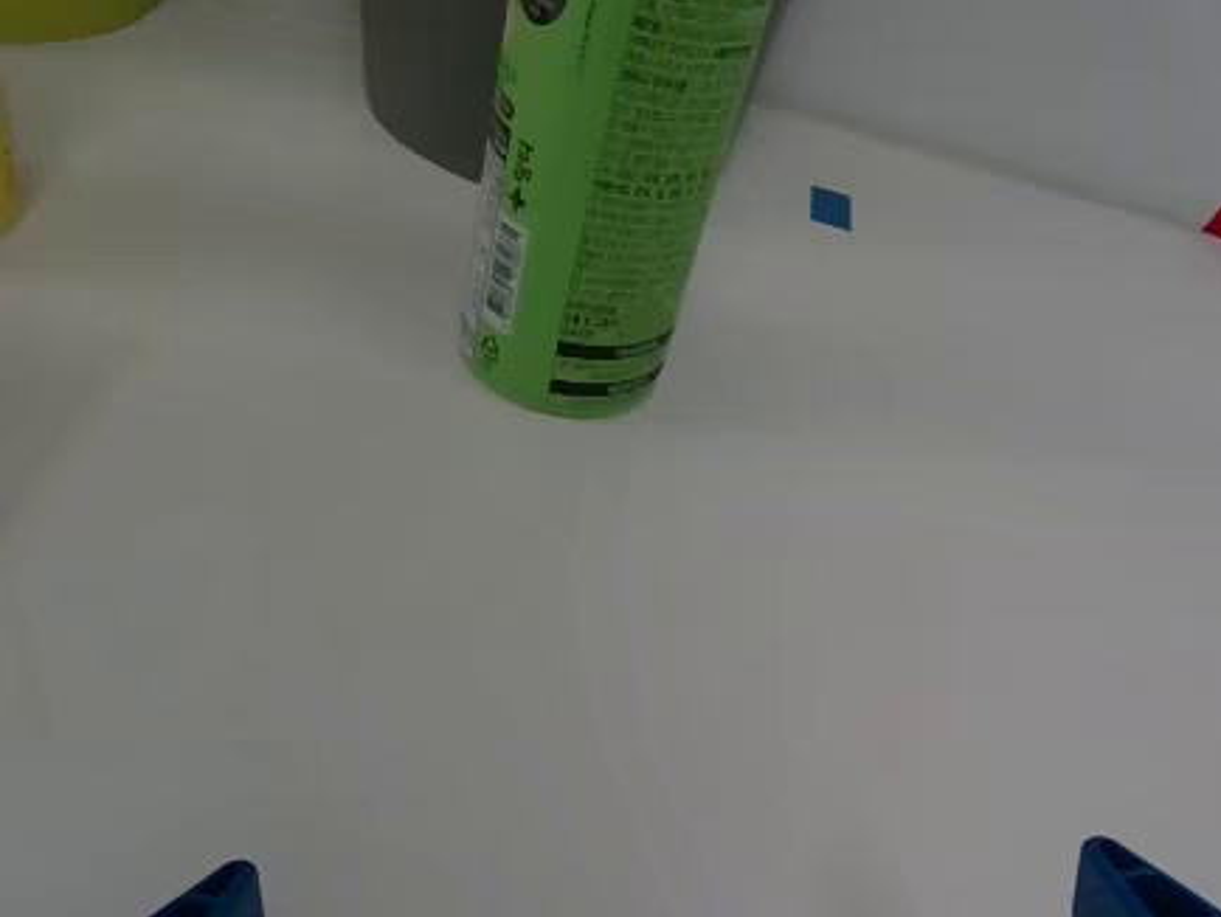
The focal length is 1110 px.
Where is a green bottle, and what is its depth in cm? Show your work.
Location: (628, 82)
Endpoints: (507, 12), (757, 53)
Apparent size = √((757 - 507)² + (53 - 12)²) = 253 px
Real size ≈ 6.1 cm
Depth = focal length × real size / apparent size = 1110 × 6.1 / 253 = 26.8 cm
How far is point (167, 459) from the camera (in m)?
0.28
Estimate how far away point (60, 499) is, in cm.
25.7
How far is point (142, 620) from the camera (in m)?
0.24
